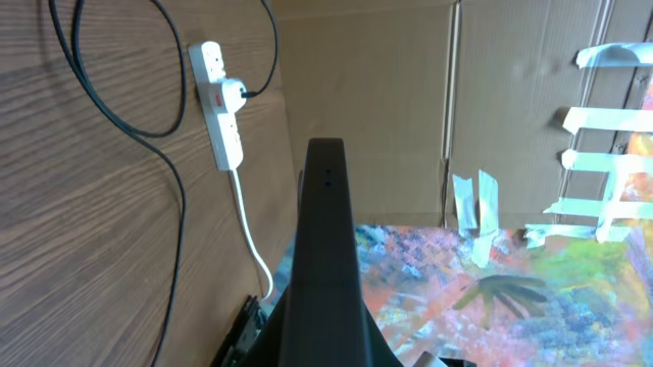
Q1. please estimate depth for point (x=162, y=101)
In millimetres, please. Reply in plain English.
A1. 440 millimeters, roughly.

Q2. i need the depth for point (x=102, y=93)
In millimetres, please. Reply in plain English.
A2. Close to 349 millimeters.

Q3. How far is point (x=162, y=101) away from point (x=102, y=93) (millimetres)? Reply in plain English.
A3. It's about 94 millimeters.

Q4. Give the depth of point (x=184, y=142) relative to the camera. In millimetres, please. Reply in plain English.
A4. Point (x=184, y=142) sits about 484 millimeters away.

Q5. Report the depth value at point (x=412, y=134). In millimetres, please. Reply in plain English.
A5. Estimated at 905 millimeters.

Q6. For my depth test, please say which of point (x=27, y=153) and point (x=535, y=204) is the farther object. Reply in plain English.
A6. Point (x=535, y=204) is further away.

